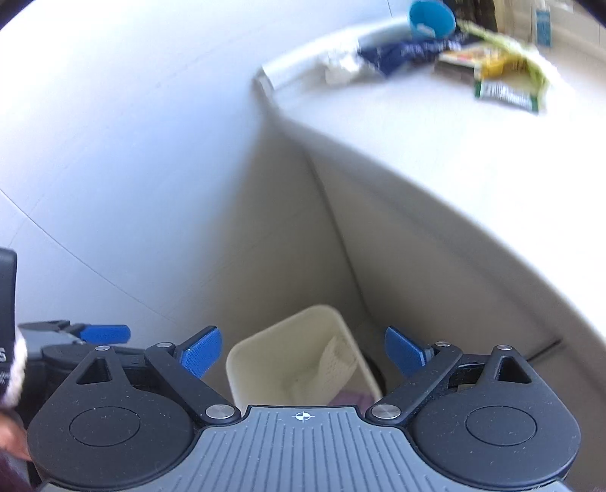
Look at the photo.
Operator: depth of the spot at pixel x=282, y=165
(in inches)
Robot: 15.5 in
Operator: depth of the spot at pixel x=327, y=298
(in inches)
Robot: 26.1 in
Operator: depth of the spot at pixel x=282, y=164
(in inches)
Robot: 15.4 in
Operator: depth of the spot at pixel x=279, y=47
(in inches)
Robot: 10.8 in
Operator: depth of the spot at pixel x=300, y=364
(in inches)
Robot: 21.8 in
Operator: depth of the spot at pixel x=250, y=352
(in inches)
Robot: 18.4 in
